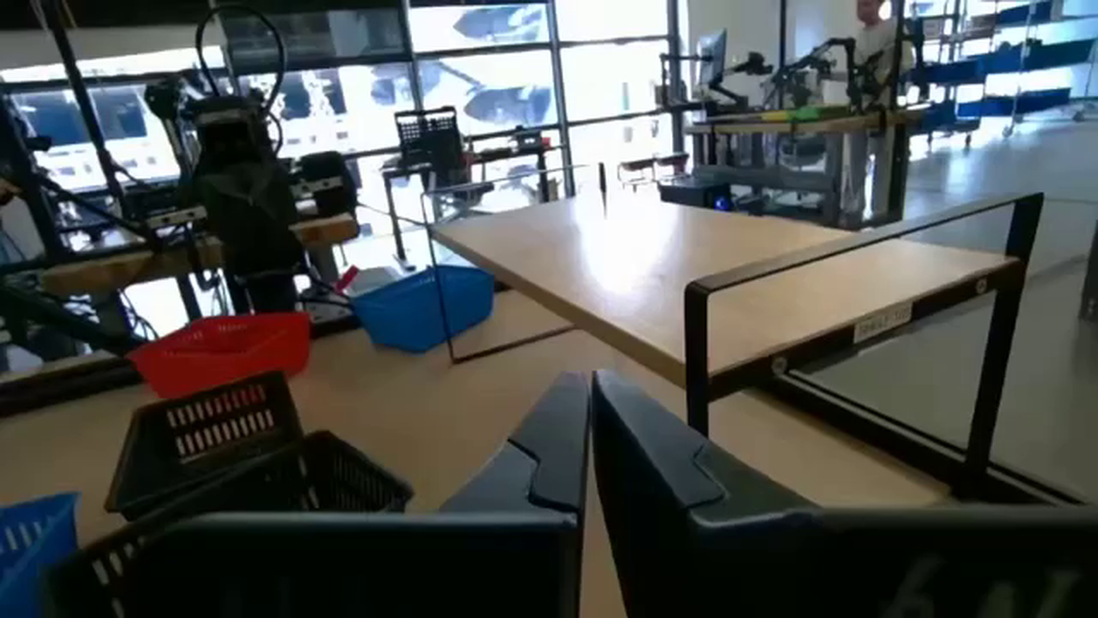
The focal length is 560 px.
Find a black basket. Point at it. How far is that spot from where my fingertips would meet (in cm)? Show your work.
Where the fingertips would meet: pixel (602, 405), depth ≈ 10.9 cm
Black basket: pixel (199, 431), depth ≈ 47.1 cm
Ahead = object depth − fingertip depth = 47.1 − 10.9 = 36.2 cm
Right of the fingertips ≈ -30.8 cm
Down from the fingertips ≈ 8.5 cm
Distance = √(ahead² + right² + down²) = √(36.2² + (-30.8)² + 8.5²) = 48.3 cm
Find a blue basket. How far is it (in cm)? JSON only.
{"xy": [398, 311], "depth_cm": 60.2}
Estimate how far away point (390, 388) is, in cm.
53.3
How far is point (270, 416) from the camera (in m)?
0.499
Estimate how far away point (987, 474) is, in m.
0.322
